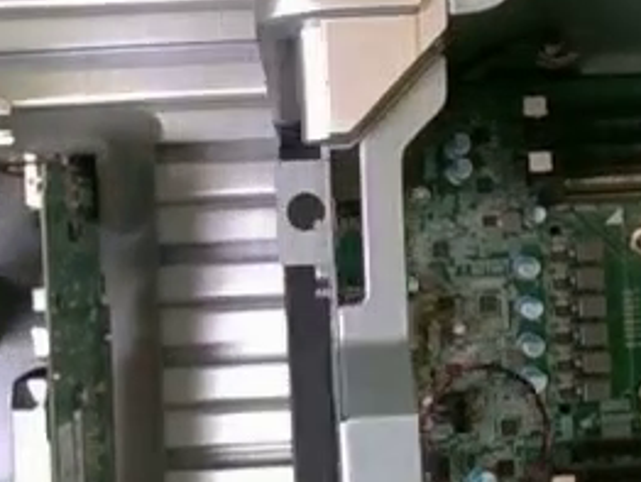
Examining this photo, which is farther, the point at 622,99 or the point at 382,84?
the point at 622,99

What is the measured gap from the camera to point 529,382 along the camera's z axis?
0.349 metres

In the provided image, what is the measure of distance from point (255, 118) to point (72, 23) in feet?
0.275

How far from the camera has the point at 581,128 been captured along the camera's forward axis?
36.1 cm

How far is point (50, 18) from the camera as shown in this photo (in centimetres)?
39.0

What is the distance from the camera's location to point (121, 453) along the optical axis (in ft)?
1.202

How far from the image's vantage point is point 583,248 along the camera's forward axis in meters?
0.355

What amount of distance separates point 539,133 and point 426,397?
0.105 meters

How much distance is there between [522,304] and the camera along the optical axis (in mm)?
352

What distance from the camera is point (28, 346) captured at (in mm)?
373

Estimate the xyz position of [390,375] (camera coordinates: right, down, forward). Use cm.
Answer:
(1.6, 3.0, 21.4)

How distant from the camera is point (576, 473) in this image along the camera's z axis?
34.2 cm

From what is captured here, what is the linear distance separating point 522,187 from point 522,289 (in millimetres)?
38

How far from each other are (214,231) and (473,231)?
10.1cm

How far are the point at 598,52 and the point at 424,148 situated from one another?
7.0cm

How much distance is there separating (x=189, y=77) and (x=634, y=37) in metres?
0.169

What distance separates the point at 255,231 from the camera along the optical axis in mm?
381

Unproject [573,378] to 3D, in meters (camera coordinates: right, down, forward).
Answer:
(0.094, 0.051, 0.355)

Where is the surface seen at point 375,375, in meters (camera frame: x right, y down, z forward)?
(0.012, 0.030, 0.214)
